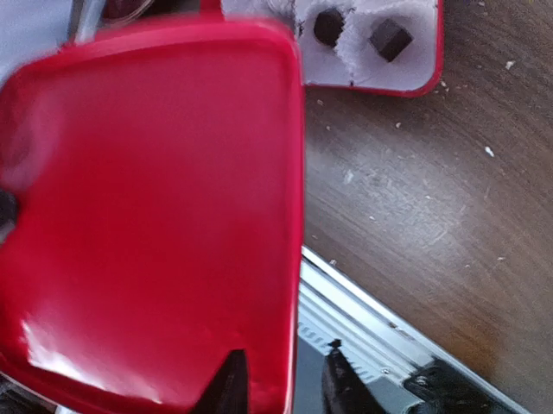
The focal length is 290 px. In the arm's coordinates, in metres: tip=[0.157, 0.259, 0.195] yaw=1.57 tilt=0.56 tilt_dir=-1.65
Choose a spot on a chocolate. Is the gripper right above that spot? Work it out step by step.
Chocolate: pixel (390, 38)
Going straight down, the gripper lands at: (398, 200)
Error right in the image ~ -0.006 m
Error up in the image ~ 0.129 m
Image right, in the arm's axes = (cos(yaw), sin(yaw)) = (cos(1.57), sin(1.57)) = (0.001, 1.000)
Image up, in the arm's axes = (-sin(yaw), cos(yaw)) = (-1.000, 0.001)
Move = error right * image right + error up * image up = -0.006 * (0.001, 1.000) + 0.129 * (-1.000, 0.001) = (-0.129, -0.006) m
Goal = tip + move = (0.157, 0.259) + (-0.129, -0.006) = (0.028, 0.253) m
Distance to move = sqrt((-0.129)**2 + (-0.006)**2) = 0.129 m
Lined up (within 0.02 m)? 0.129 >= 0.02, so no
